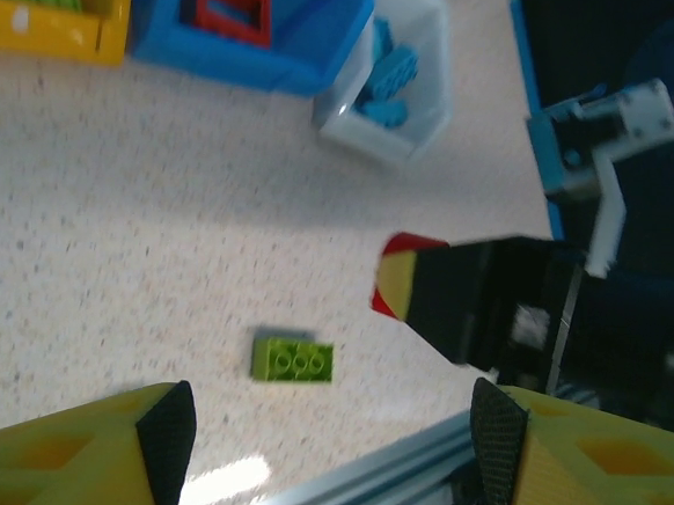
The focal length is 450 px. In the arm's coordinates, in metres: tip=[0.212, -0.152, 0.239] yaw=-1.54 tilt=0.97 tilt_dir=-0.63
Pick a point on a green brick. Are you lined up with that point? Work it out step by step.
Green brick: pixel (279, 358)
Where the gripper would land if it went straight down: (73, 367)
Error right in the image ≈ 0.136 m
Error up in the image ≈ 0.005 m
Image right, in the arm's axes = (cos(yaw), sin(yaw)) = (cos(-1.54), sin(-1.54)) = (0.031, -1.000)
Image up, in the arm's axes = (-sin(yaw), cos(yaw)) = (1.000, 0.031)
Move = error right · image right + error up · image up = 0.136 · (0.031, -1.000) + 0.005 · (1.000, 0.031) = (0.009, -0.136) m
Goal = tip + move = (0.212, -0.152) + (0.009, -0.136) = (0.221, -0.288) m
Length of the move = √(0.009² + (-0.136)²) = 0.136 m
Lined up (within 0.02 m)? 0.136 ≥ 0.02, so no
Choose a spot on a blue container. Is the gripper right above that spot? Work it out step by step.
Blue container: pixel (321, 1)
Where the gripper would land if it went straight down: (73, 367)
Error right in the image ≈ 0.131 m
Error up in the image ≈ 0.285 m
Image right, in the arm's axes = (cos(yaw), sin(yaw)) = (cos(-1.54), sin(-1.54)) = (0.031, -1.000)
Image up, in the arm's axes = (-sin(yaw), cos(yaw)) = (1.000, 0.031)
Move = error right · image right + error up · image up = 0.131 · (0.031, -1.000) + 0.285 · (1.000, 0.031) = (0.289, -0.122) m
Goal = tip + move = (0.212, -0.152) + (0.289, -0.122) = (0.501, -0.274) m
Length of the move = √(0.289² + (-0.122)²) = 0.314 m
Lined up (within 0.02 m)? 0.314 ≥ 0.02, so no
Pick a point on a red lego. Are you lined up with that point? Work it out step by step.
Red lego: pixel (233, 1)
Where the gripper would land if it went straight down: (73, 367)
Error right in the image ≈ 0.081 m
Error up in the image ≈ 0.293 m
Image right, in the arm's axes = (cos(yaw), sin(yaw)) = (cos(-1.54), sin(-1.54)) = (0.031, -1.000)
Image up, in the arm's axes = (-sin(yaw), cos(yaw)) = (1.000, 0.031)
Move = error right · image right + error up · image up = 0.081 · (0.031, -1.000) + 0.293 · (1.000, 0.031) = (0.296, -0.072) m
Goal = tip + move = (0.212, -0.152) + (0.296, -0.072) = (0.508, -0.224) m
Length of the move = √(0.296² + (-0.072)²) = 0.305 m
Lined up (within 0.02 m)? 0.305 ≥ 0.02, so no
